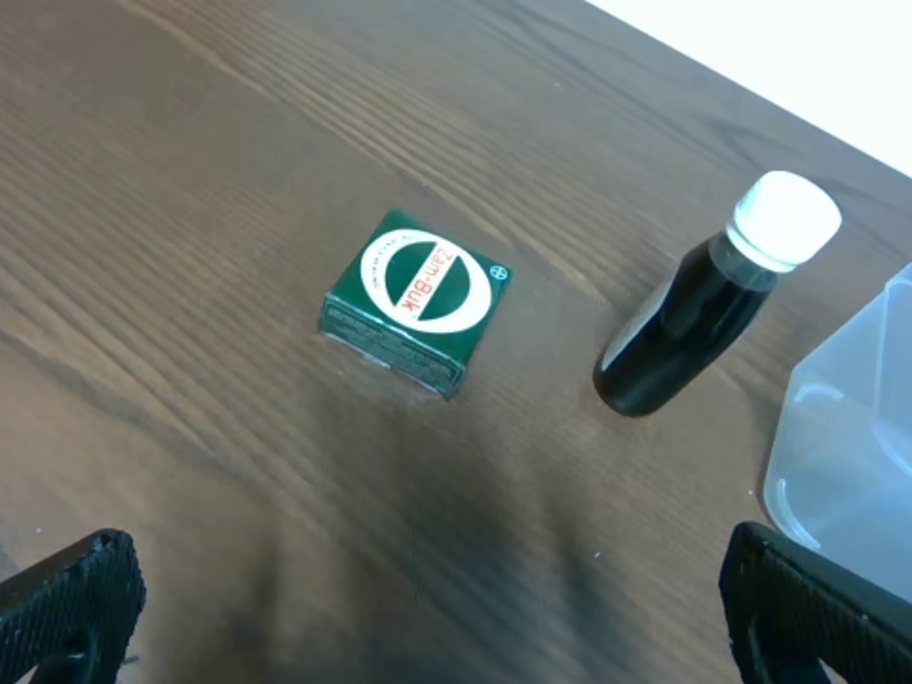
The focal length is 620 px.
The vertical component of the white cap at (785,221)'s offset from the gripper axis, in the wrist image, is 2.0 cm up.
Out of the container at (892,487) and the small green box at (415,297), the TCP is closer to the small green box.
To reach the white cap at (785,221), the hand has to go right.
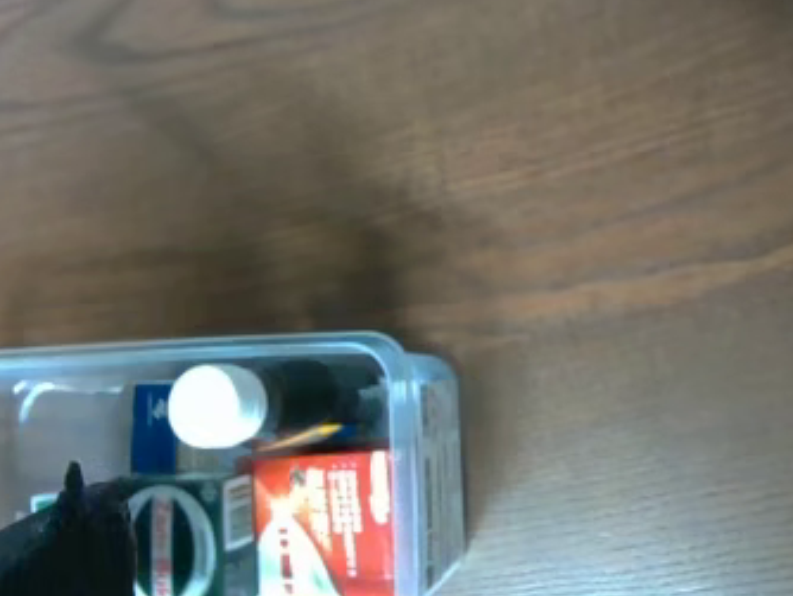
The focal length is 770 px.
To reach the red box at (324,525), the hand has to go left.
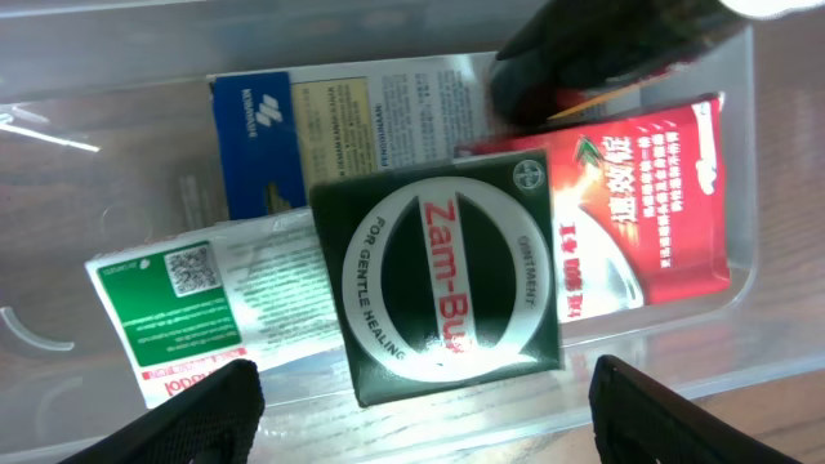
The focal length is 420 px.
To reach the container at (93,201), the hand has to go left.
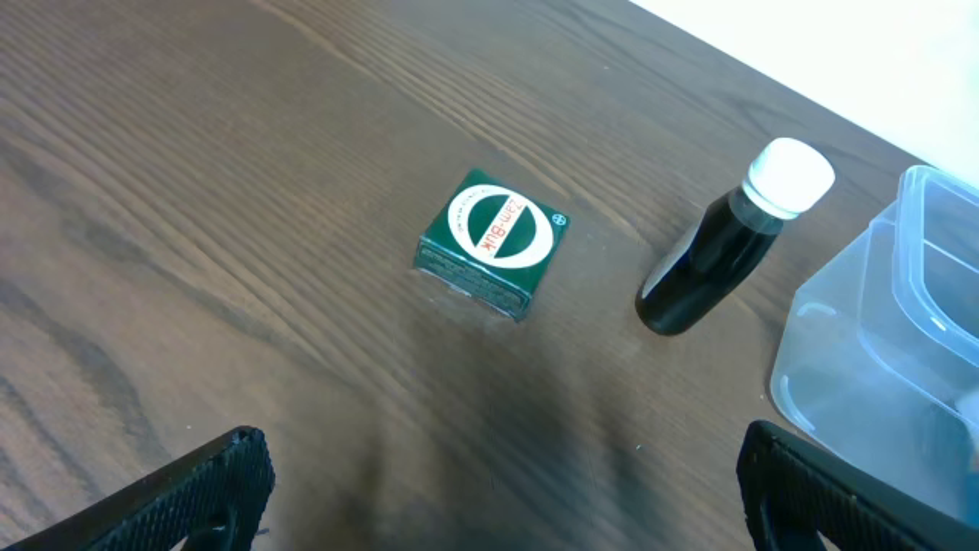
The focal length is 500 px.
To reach the dark bottle at (719,251), the hand has to go right.
